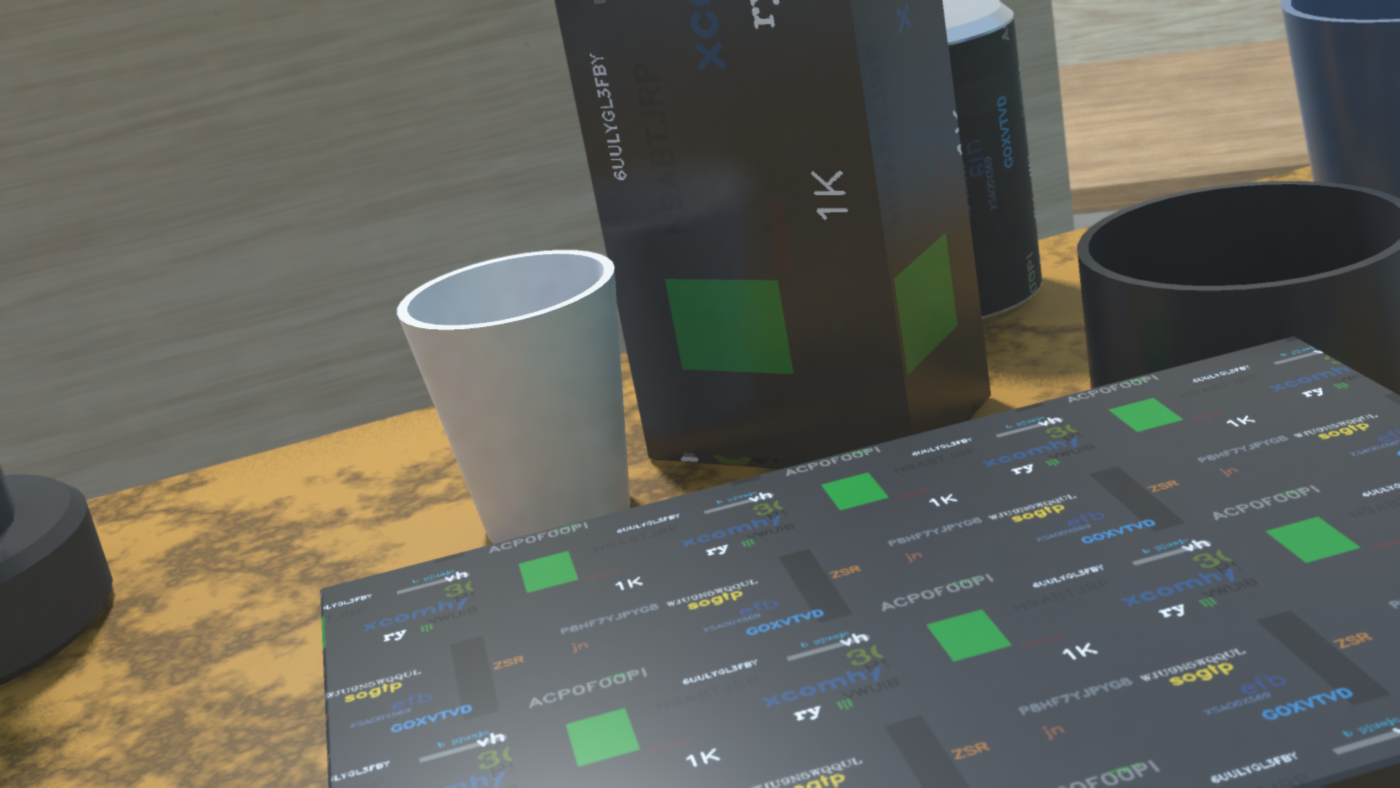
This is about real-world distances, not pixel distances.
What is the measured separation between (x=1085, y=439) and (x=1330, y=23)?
0.22 metres

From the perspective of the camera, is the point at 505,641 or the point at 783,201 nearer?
the point at 505,641

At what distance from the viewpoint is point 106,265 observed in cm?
87.9

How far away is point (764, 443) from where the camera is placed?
55.1cm

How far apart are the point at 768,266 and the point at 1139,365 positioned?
12.5cm

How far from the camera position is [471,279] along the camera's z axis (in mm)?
547

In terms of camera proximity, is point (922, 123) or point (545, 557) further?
point (922, 123)

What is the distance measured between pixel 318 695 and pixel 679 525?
0.496ft

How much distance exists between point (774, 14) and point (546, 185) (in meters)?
0.46

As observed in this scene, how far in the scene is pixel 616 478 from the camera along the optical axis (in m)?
0.53

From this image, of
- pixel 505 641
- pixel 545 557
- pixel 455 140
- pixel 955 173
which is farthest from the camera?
pixel 455 140

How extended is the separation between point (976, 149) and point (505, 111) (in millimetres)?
369

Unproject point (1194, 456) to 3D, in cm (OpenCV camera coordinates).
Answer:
(10.2, 1.3, 35.7)

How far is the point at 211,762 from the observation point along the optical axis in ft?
1.47

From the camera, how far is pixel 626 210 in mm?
540

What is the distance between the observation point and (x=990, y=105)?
0.61 metres

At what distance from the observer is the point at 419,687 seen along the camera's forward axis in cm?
32.6

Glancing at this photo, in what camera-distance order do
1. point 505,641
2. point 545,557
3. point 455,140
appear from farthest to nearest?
point 455,140 > point 545,557 > point 505,641

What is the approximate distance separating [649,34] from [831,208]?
0.07 meters

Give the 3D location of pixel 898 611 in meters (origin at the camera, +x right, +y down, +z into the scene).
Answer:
(0.037, 0.040, 0.321)

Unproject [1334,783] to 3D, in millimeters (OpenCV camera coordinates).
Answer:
(93, 57, 255)

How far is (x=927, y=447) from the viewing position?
38.4cm
